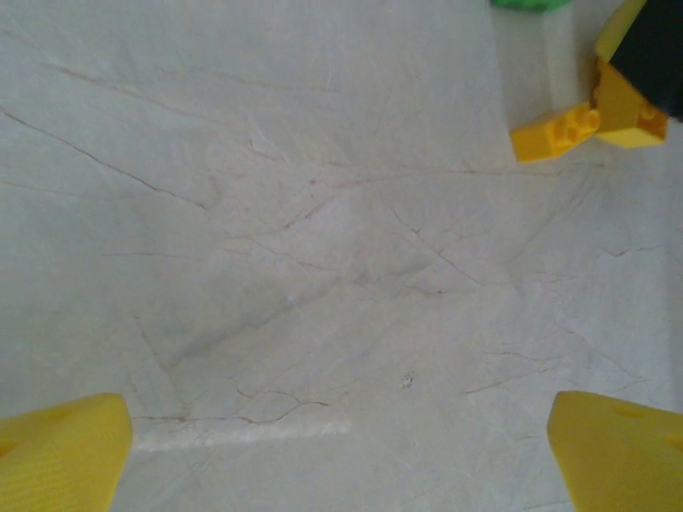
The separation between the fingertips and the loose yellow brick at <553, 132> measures fifteen centimetres.
